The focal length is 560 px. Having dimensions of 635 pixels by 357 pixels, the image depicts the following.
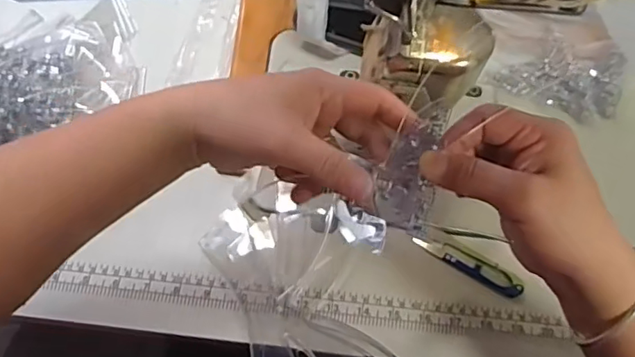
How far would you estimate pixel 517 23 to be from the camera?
0.543 m

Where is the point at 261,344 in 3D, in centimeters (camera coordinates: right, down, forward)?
(-4.4, 13.3, 44.2)

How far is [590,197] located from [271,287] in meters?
0.265

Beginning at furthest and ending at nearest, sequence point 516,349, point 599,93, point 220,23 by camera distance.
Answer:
point 220,23 > point 599,93 > point 516,349

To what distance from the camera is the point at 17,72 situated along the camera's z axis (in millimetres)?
457

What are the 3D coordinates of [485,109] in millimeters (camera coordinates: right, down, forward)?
(92, -38, 307)

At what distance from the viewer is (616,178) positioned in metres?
0.505

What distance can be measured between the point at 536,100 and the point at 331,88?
0.889ft

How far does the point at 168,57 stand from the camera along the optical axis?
1.802ft

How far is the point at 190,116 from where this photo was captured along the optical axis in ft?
0.992

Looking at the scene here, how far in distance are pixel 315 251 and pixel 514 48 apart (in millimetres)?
262

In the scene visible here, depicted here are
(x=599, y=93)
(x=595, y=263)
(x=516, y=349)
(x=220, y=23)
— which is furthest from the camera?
(x=220, y=23)

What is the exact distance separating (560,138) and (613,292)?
8.5 centimetres

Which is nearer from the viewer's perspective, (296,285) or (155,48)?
(296,285)

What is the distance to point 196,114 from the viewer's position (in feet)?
0.990

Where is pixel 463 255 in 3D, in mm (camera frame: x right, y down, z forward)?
(126, 67, 478)

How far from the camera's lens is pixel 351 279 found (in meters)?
0.471

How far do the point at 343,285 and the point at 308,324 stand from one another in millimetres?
44

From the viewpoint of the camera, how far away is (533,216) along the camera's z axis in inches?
10.92

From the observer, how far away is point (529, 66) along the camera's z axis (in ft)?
1.668

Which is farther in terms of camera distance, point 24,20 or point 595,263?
point 24,20

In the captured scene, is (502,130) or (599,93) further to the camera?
(599,93)

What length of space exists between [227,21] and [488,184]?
0.367 metres
